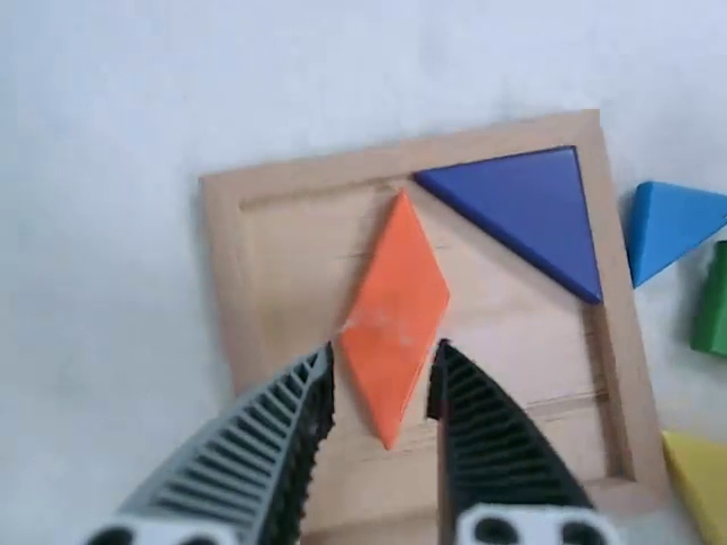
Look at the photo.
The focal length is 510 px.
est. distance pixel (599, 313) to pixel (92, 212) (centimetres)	15.5
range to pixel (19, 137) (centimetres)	15.4
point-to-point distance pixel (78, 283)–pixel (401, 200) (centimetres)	9.9
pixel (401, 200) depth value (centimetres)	15.5
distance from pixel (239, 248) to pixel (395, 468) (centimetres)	8.1
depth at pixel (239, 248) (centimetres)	14.9
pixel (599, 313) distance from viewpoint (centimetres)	15.5
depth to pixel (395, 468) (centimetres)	15.5
